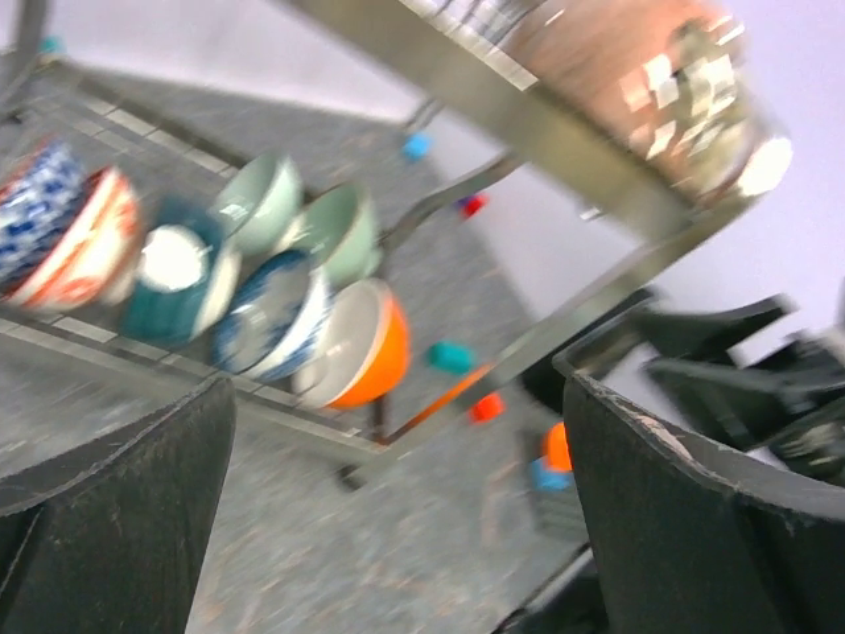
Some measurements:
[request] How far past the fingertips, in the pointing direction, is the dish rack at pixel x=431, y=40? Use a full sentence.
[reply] The fingertips would draw level with the dish rack after a forward move of 146 millimetres.
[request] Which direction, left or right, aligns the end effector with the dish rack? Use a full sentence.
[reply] The dish rack lies to the gripper's right.
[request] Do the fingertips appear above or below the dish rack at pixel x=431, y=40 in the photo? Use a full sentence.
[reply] The fingertips appear below the dish rack at pixel x=431, y=40 in the photo.
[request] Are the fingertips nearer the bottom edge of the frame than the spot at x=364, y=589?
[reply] No.
